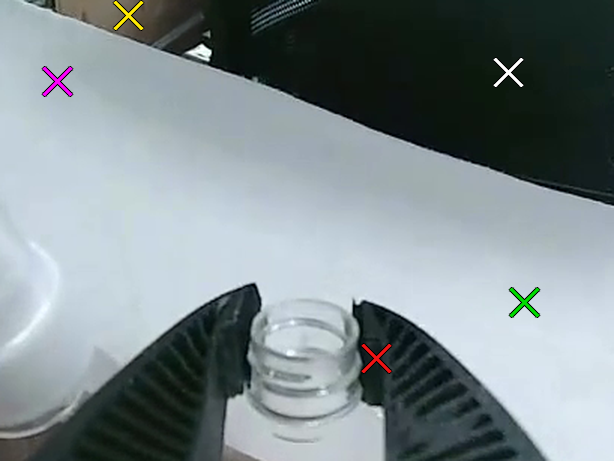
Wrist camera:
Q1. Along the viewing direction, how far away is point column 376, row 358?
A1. 124 mm

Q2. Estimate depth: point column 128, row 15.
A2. 1707 mm

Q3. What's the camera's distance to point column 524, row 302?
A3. 311 mm

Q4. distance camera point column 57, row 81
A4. 400 mm

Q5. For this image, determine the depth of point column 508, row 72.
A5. 506 mm

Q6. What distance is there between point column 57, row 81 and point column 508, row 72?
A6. 316 mm

